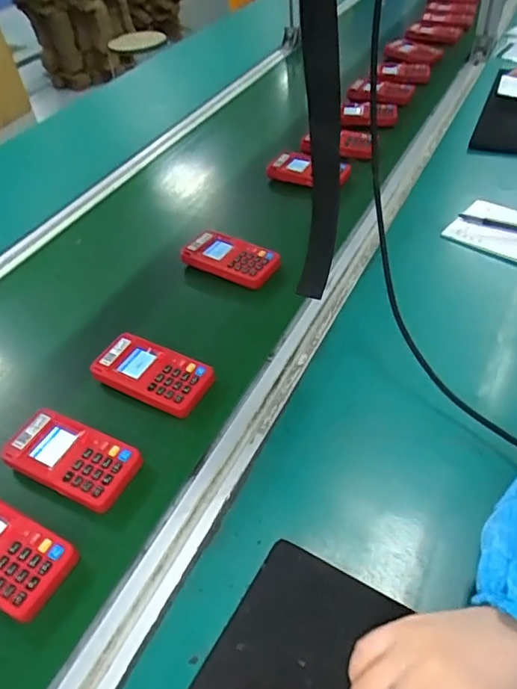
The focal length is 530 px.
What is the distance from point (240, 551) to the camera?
416mm

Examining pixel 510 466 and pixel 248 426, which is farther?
pixel 248 426

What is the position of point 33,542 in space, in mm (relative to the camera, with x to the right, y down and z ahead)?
(-180, 158, 424)

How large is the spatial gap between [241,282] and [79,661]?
423 mm

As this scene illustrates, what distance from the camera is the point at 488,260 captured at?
660 millimetres

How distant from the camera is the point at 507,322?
0.760 meters

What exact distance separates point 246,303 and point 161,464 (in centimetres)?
22.6

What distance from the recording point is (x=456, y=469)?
17.89 inches

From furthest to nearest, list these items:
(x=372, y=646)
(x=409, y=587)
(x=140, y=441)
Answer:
(x=140, y=441)
(x=409, y=587)
(x=372, y=646)

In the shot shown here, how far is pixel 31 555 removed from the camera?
1.370 feet

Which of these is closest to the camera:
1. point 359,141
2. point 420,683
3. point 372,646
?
point 420,683

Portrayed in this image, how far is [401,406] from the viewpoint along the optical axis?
1.643ft

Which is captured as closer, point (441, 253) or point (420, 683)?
point (420, 683)

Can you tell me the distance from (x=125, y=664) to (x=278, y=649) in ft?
0.353

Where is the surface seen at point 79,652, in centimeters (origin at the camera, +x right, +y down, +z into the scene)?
(-12.7, 21.9, 37.9)

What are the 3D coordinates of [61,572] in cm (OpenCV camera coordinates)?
(-15.4, 17.8, 41.6)

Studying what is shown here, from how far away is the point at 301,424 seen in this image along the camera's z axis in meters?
0.498

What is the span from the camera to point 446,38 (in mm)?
1148

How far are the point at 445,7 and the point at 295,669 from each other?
1.298m

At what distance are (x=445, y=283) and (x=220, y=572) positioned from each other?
49.4cm

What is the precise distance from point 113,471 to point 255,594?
0.551ft

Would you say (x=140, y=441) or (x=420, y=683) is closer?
(x=420, y=683)

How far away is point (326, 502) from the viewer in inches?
17.42
